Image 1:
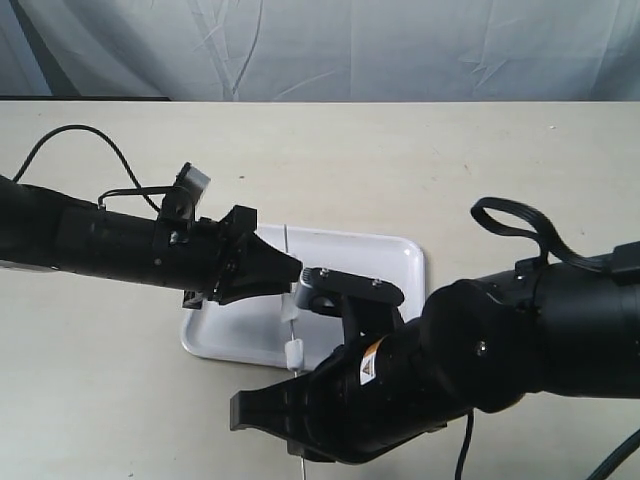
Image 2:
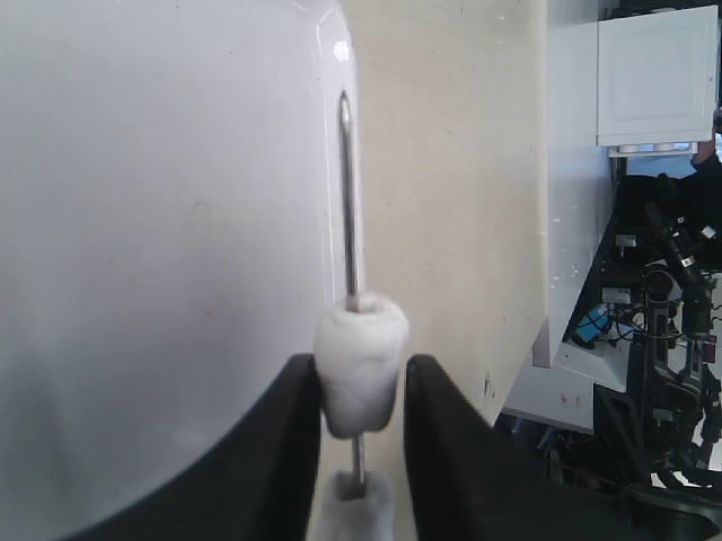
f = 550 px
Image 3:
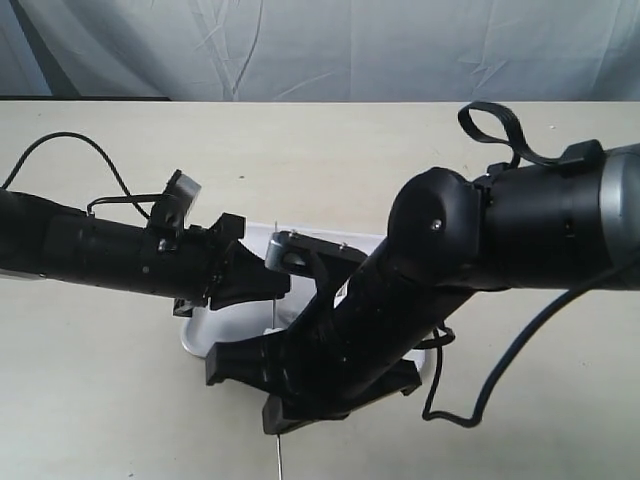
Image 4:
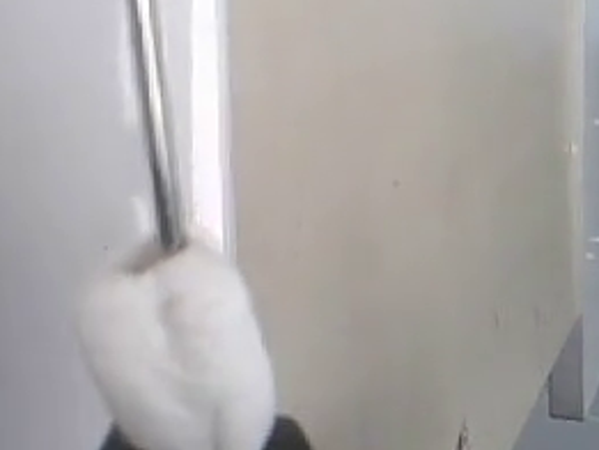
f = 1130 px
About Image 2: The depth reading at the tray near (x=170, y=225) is 0.18 metres.
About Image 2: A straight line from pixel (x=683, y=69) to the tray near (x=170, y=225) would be 1.46 metres long.
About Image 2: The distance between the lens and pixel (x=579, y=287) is 1.13 metres.
